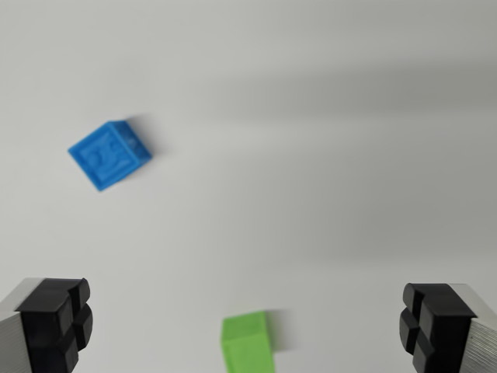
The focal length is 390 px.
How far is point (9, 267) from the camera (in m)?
0.48
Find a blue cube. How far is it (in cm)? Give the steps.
Position in the image: (112, 151)
Endpoints: (84, 171), (136, 135)
Apparent size = √((136 - 84)² + (171 - 135)²) = 63 px
Physical size ≈ 6.7 cm
Depth = focal length × physical size / apparent size = 390 × 6.7 / 63 = 41.5 cm
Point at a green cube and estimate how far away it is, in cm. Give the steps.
Position in the image: (245, 341)
Endpoints: (223, 349), (270, 341)
Apparent size = √((270 - 223)² + (349 - 341)²) = 48 px
Physical size ≈ 5.3 cm
Depth = focal length × physical size / apparent size = 390 × 5.3 / 48 = 43.1 cm
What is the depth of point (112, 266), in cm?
47.8
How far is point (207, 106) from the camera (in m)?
0.45
